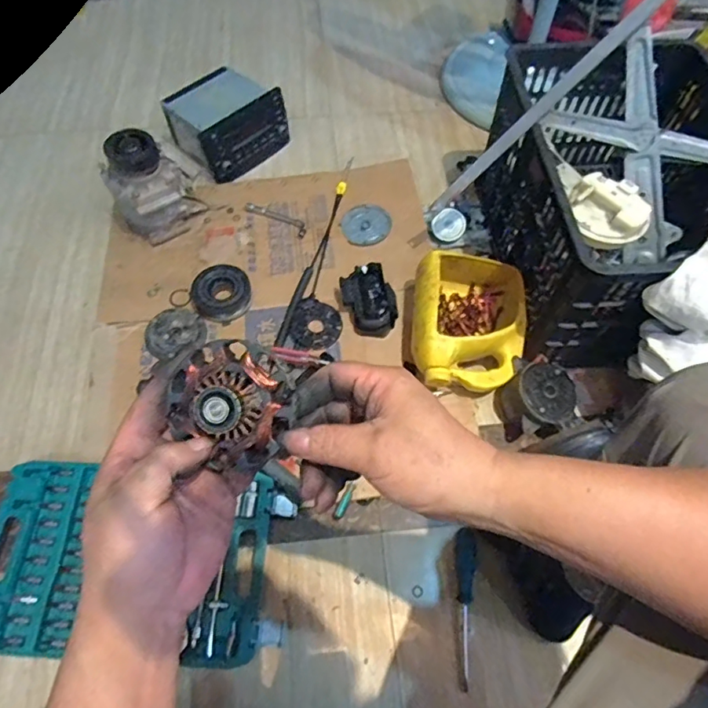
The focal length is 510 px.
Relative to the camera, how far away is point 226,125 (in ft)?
3.473

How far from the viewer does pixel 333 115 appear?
1.240 metres

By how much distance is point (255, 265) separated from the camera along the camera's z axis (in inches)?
39.11

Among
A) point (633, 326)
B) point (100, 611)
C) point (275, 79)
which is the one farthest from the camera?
point (275, 79)

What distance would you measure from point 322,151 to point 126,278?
52.2 cm

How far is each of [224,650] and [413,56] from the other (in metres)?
1.398

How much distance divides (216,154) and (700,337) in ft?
3.047

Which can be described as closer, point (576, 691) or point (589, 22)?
point (576, 691)

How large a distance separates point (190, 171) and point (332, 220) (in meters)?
0.379

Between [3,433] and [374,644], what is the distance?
2.271 ft

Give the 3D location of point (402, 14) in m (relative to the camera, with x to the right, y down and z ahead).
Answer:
(0.136, -0.959, 1.449)

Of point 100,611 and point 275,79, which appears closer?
point 100,611

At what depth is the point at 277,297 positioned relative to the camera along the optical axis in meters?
0.961

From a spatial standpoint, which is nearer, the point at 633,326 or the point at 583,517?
the point at 583,517

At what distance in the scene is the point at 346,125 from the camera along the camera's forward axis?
122.3 centimetres

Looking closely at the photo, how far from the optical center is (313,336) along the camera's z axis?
90.5cm

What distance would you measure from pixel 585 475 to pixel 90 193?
1.180 m

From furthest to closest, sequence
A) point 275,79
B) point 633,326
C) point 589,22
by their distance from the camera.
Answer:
point 275,79 > point 589,22 > point 633,326

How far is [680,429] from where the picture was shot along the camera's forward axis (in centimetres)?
35.0

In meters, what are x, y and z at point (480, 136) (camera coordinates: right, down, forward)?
(0.294, -0.505, 1.190)

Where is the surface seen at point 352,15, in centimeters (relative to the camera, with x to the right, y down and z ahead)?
(-0.3, -95.6, 144.8)

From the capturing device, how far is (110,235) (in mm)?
1068

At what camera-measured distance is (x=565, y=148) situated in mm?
1086
